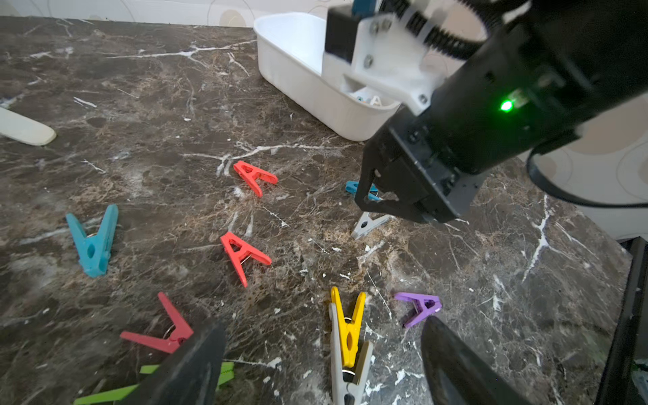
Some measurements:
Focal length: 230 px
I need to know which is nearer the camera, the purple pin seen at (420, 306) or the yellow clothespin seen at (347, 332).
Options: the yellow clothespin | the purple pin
the yellow clothespin
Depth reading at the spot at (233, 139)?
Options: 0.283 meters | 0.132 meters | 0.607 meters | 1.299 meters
0.283 meters
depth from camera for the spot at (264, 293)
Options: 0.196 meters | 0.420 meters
0.196 meters
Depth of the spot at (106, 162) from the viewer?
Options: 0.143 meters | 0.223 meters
0.223 meters
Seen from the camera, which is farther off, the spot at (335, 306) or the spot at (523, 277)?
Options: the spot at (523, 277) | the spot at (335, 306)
the spot at (523, 277)
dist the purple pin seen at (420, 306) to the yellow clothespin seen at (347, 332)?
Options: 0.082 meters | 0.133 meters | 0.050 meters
0.082 meters
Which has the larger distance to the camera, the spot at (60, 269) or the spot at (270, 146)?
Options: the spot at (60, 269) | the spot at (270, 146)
the spot at (270, 146)
